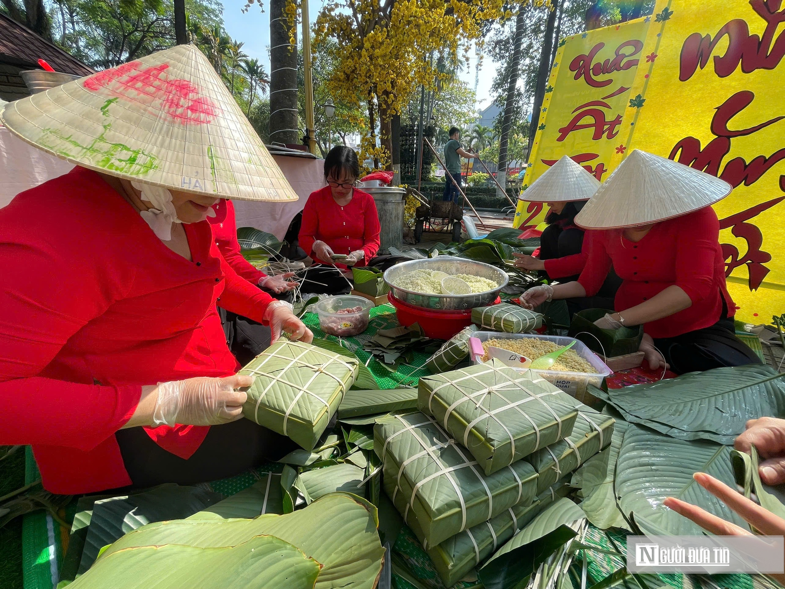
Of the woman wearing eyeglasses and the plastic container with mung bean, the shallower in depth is the plastic container with mung bean.
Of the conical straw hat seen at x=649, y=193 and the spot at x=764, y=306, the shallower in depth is the conical straw hat seen at x=649, y=193.
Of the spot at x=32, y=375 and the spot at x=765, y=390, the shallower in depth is the spot at x=32, y=375.
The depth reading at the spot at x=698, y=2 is 1.94 m.
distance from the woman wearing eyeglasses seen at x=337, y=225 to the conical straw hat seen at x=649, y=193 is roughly 1.31 m
